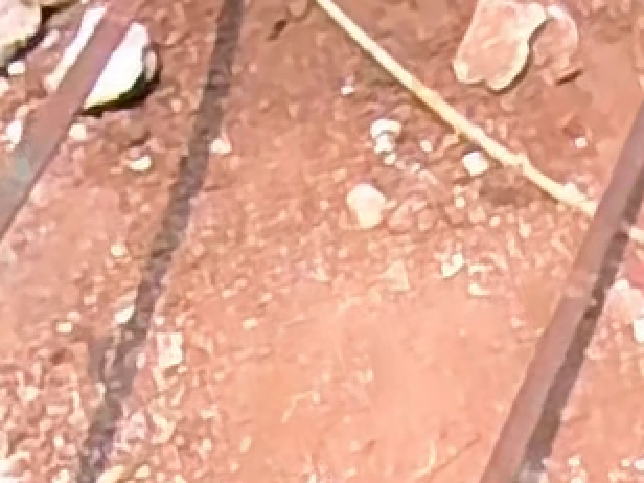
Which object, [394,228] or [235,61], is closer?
[394,228]

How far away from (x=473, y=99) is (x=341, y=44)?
8.66 inches

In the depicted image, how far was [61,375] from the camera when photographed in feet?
6.342

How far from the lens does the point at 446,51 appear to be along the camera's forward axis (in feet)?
6.831

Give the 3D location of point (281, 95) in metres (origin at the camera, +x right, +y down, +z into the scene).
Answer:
(-0.061, -0.223, 2.102)

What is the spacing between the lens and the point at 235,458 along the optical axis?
5.956ft

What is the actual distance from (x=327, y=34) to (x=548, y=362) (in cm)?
70.4

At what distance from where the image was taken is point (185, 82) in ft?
7.022

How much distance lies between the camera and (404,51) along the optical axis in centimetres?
210.7

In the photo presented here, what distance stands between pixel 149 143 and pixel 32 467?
0.529m

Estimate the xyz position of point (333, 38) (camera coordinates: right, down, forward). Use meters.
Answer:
(0.018, -0.311, 2.113)

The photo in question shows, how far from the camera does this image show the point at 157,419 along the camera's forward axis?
6.123 ft

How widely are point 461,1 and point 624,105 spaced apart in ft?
0.982

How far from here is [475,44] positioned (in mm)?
2066

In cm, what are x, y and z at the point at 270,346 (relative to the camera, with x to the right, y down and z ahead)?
(-6.8, 14.1, 185.2)

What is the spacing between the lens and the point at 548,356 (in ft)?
5.462

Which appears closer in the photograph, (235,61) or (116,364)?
(116,364)

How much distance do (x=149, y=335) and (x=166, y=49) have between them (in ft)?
1.616

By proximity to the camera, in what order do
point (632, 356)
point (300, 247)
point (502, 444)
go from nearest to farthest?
1. point (502, 444)
2. point (632, 356)
3. point (300, 247)

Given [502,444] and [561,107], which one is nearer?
[502,444]

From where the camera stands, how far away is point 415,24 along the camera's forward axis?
6.880ft

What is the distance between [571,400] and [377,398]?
9.84 inches

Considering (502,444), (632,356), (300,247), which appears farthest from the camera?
(300,247)
